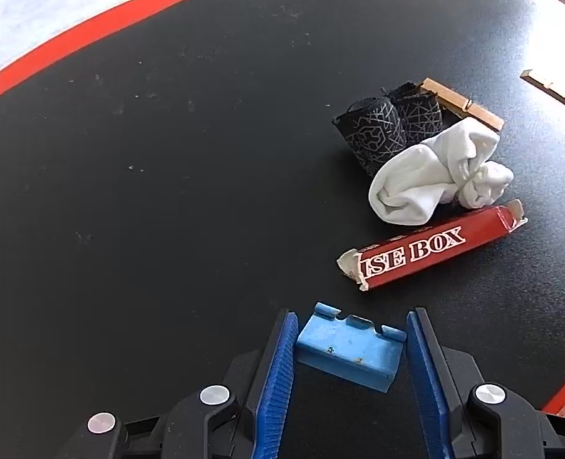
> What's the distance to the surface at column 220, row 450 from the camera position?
Somewhere near 6.9 cm.
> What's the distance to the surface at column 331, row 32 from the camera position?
Somewhere near 28.9 cm.
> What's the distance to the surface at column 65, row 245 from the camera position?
Somewhere near 19.7 cm.
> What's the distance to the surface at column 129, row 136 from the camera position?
Somewhere near 23.8 cm.
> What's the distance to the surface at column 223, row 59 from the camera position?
Somewhere near 27.6 cm.
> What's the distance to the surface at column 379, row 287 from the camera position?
Somewhere near 16.8 cm.
